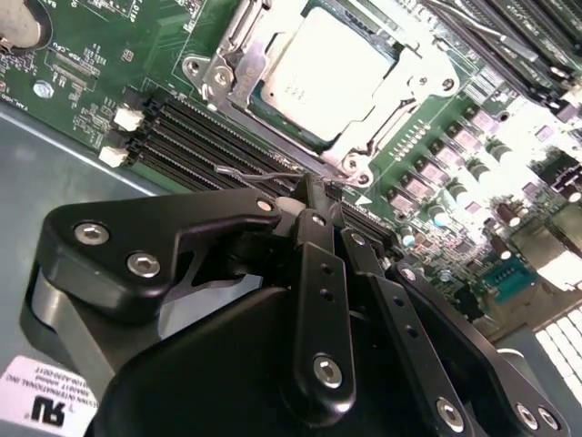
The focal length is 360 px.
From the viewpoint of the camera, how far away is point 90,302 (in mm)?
68

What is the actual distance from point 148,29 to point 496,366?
0.549 ft

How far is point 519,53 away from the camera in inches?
5.67

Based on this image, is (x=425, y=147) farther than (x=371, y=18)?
Yes

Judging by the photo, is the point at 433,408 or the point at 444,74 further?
the point at 444,74

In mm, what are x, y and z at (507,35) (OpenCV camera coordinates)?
(87, -72, 141)

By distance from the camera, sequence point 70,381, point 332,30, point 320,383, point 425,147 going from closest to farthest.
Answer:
point 320,383 < point 70,381 < point 332,30 < point 425,147

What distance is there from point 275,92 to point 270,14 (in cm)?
2.9

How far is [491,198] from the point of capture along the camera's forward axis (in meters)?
0.185

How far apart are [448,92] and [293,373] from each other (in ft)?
0.461

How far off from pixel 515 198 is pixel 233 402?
0.181 metres

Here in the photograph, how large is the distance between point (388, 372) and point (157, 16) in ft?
0.494

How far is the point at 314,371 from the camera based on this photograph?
6.2 centimetres

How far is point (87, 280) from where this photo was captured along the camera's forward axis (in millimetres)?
66

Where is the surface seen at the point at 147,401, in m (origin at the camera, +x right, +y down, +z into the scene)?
(-0.021, 0.027, 0.053)

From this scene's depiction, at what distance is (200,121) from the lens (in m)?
0.163

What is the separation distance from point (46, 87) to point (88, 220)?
12.1 cm

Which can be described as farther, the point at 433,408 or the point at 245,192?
the point at 245,192

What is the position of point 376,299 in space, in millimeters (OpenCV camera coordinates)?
(22, 21, 93)

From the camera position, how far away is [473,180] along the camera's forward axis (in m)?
0.179

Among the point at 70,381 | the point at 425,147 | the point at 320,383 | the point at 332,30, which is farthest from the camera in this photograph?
the point at 425,147

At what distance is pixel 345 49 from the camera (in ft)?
0.461

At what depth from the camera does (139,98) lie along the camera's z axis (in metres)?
0.144
